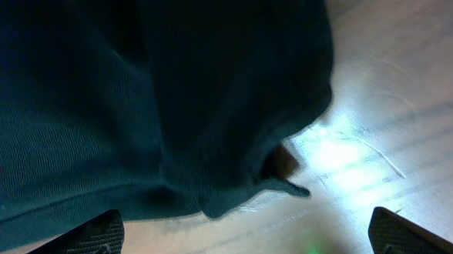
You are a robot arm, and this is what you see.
Ignoring sideways offset, the navy garment @ (159, 89) is ahead of the fingertips along the gripper's axis by 2 cm.
Centering the tool tip on the navy garment @ (159, 89) calls for a sideways translation of 3 cm left.
In the gripper frame, the vertical correction needed to align with the navy garment @ (159, 89) is 5 cm up.
